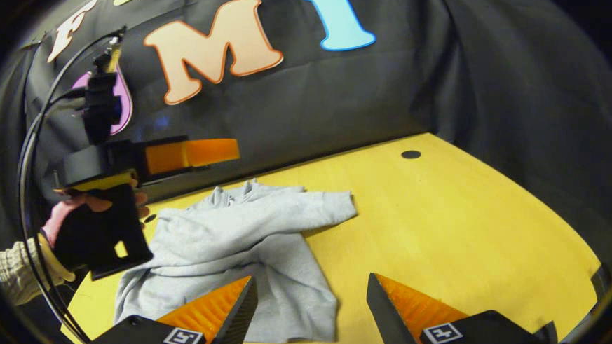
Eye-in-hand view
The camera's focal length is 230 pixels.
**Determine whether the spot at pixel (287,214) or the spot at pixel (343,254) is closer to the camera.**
The spot at pixel (343,254).

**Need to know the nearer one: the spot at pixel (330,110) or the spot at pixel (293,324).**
The spot at pixel (293,324).

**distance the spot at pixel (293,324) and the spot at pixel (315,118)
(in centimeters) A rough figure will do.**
About 58 centimetres.

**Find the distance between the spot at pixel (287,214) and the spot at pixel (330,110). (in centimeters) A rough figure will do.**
About 40 centimetres.

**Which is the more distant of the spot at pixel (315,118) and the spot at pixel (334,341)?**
The spot at pixel (315,118).

